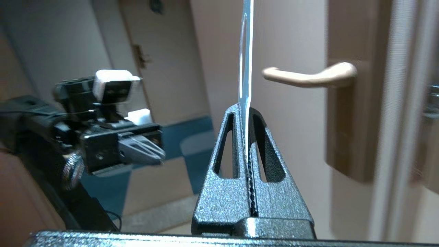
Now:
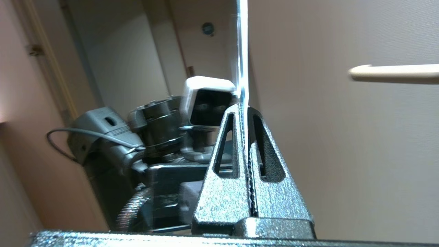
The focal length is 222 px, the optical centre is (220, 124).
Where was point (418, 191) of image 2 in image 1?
[308, 158]
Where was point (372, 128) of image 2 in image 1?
[284, 113]
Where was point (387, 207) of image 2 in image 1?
[293, 172]
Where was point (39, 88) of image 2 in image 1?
out of view
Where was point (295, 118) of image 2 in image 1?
[234, 103]
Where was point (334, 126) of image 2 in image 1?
[261, 111]
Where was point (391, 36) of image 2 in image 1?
[293, 46]
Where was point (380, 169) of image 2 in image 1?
[288, 144]
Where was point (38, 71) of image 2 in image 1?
out of view
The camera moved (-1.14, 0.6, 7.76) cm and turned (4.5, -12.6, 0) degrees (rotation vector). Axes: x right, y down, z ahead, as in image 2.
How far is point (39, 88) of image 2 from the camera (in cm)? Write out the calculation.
In image 1: out of view, so can't triangulate
Depth ≈ 112.1 cm
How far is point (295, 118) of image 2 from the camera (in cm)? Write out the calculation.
In image 1: (234, 103)
Lens distortion: small
Corrected for the turn = (234, 103) rotated by (-4.5, 12.6, 0) degrees = (284, 120)
Shift in x = 284 − 295 = -11 px
Pixels from centre = 284 − 220 = 64 px
Depth = (focal length × move right − pixels from centre × move ahead) ÷ shift = (222 × (-1.14) − 64 × 7.76) ÷ (-11) = (-253.08 − 496.64) ÷ (-11) = -749.72 ÷ (-11) = 68.2 cm
